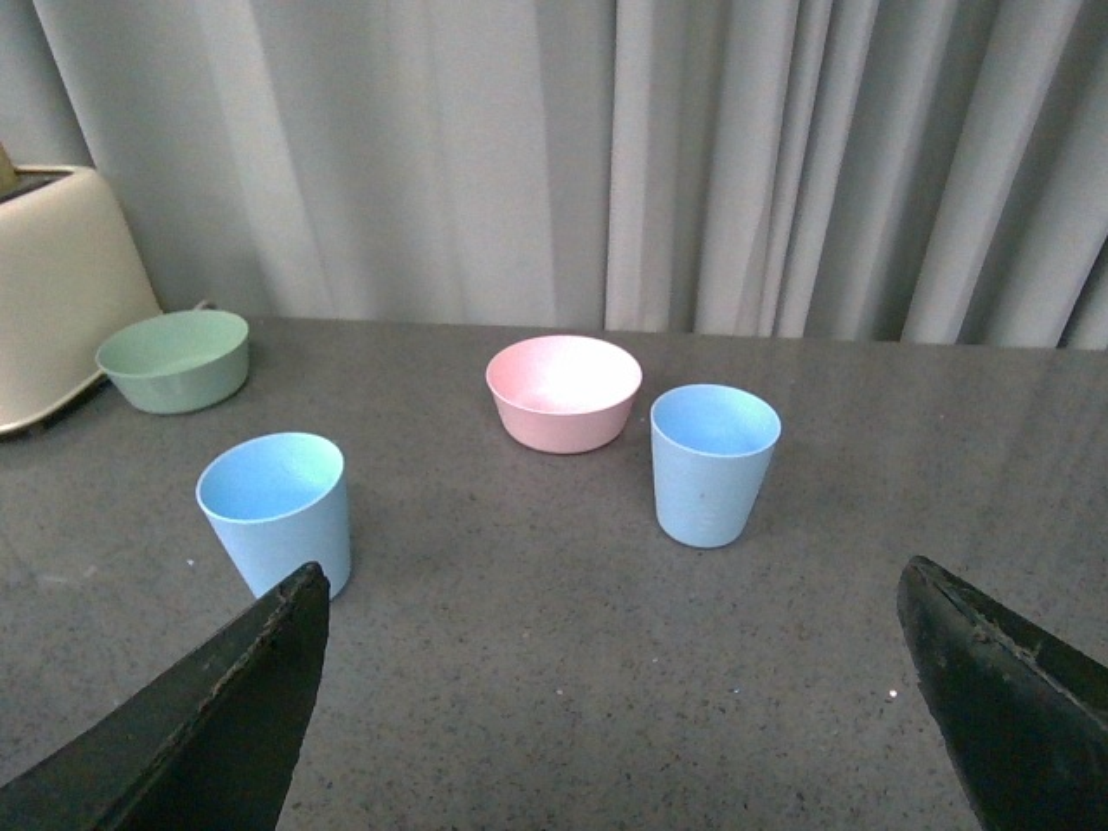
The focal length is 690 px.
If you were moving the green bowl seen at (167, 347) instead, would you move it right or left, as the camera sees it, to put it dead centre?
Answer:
Right
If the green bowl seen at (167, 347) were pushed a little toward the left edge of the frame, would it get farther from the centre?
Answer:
Yes
